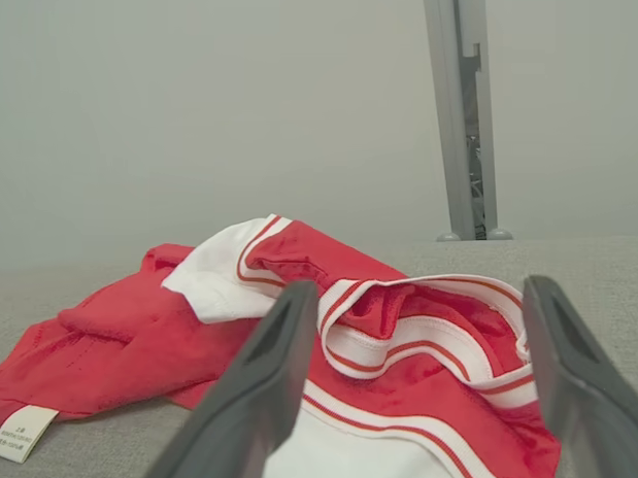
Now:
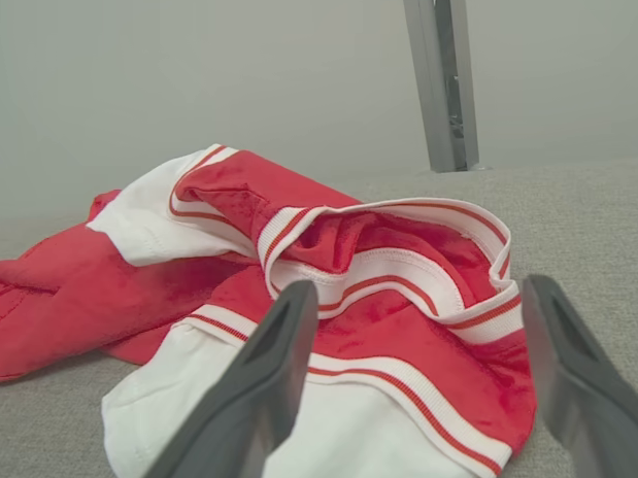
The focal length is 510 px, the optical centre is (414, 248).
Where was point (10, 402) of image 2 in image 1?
[81, 440]
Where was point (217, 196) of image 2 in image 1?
[282, 266]
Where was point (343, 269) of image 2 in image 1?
[388, 335]
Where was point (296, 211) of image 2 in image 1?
[350, 283]
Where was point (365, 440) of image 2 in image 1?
out of view
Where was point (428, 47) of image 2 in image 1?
[454, 121]
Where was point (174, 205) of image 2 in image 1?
[242, 271]
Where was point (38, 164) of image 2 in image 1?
[82, 210]
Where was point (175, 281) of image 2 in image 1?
[235, 338]
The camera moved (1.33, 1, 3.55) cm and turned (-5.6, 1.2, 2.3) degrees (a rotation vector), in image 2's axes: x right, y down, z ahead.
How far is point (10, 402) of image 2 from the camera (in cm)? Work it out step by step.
Match in image 1: (81, 440)
Lens distortion: too large to triangulate
Estimated depth ≈ 24.2 cm
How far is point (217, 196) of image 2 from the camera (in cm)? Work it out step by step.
Match in image 1: (282, 266)
Lens distortion: small
Without the rotation = (282, 266) rotated by (5.6, -1.2, -2.3) degrees = (270, 222)
Shift in x = 270 - 217 = 53 px
Pixels from centre = 270 - 414 = -144 px
Depth = (focal length × move right - pixels from centre × move ahead) / shift = (510 × 1.33 - (-144) × 3.55) / 53 = (678.3 - (-511.2)) / 53 = 1189.5 / 53 = 22.4 cm
